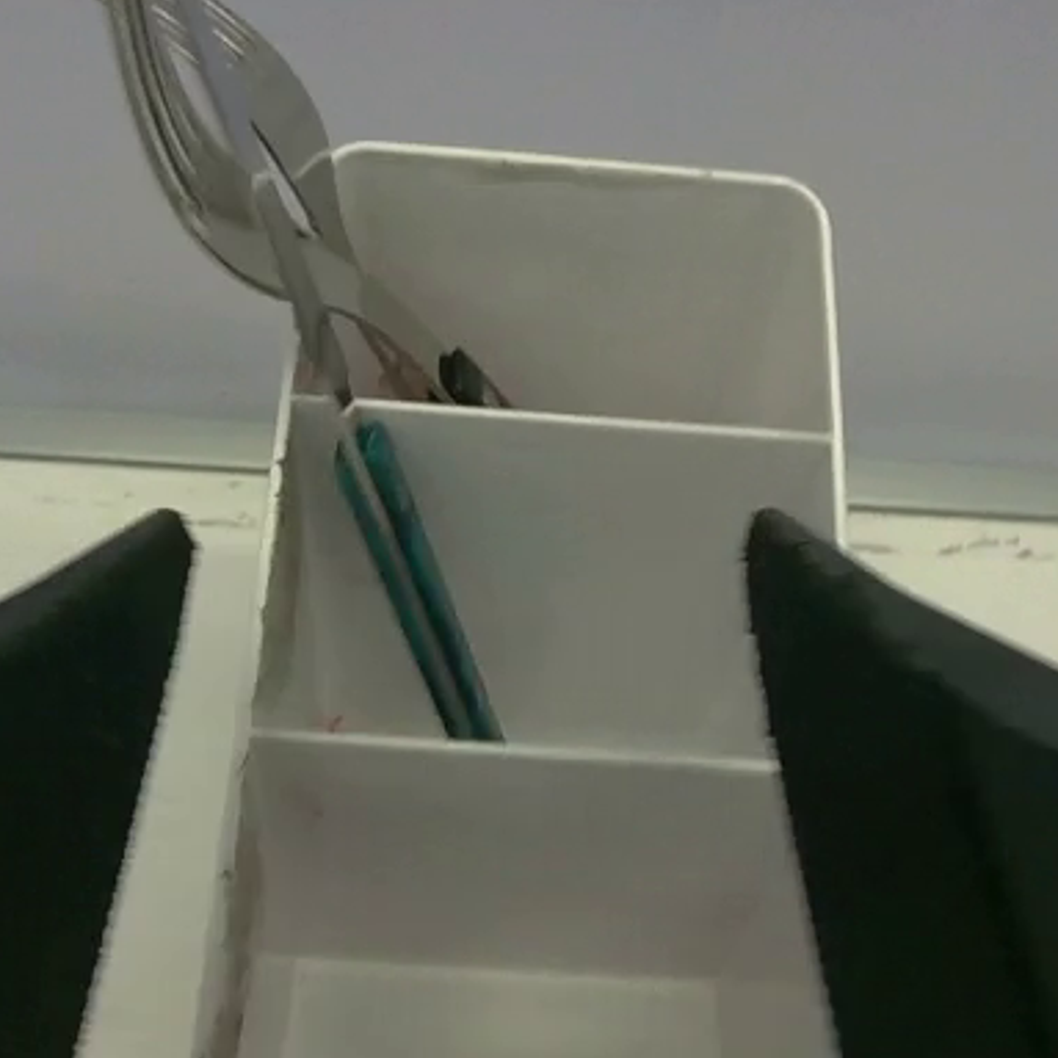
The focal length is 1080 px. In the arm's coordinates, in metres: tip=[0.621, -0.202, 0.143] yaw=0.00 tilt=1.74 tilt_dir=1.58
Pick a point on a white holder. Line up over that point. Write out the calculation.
White holder: pixel (575, 890)
Spot straight below the gripper: (438, 885)
Offset right in the image ≈ 0.024 m
Offset up in the image ≈ -0.006 m
Image right, in the arm's axes = (cos(yaw), sin(yaw)) = (cos(0.00), sin(0.00)) = (1.000, 0.000)
Image up, in the arm's axes = (-sin(yaw), cos(yaw)) = (0.000, 1.000)
Move = offset right · image right + offset up · image up = 0.024 · (1.000, 0.000) + (-0.006) · (0.000, 1.000) = (0.024, -0.006) m
Target = tip + move = (0.621, -0.202) + (0.024, -0.006) = (0.645, -0.208) m
Length of the move = √(0.024² + (-0.006)²) = 0.025 m
Lined up already (within 0.02 m)? 0.025 ≥ 0.02, so no
